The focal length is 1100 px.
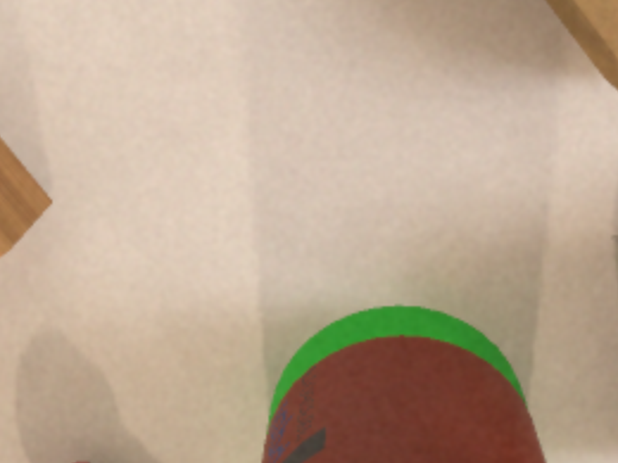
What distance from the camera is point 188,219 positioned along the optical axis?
22.2 cm

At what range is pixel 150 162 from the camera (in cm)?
21.9

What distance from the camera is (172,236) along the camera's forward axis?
224mm

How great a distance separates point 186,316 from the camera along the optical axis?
22.9 centimetres

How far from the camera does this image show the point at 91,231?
0.224m

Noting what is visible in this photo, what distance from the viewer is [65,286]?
228 millimetres

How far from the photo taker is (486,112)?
21.3 centimetres

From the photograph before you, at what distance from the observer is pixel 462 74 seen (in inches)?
8.31
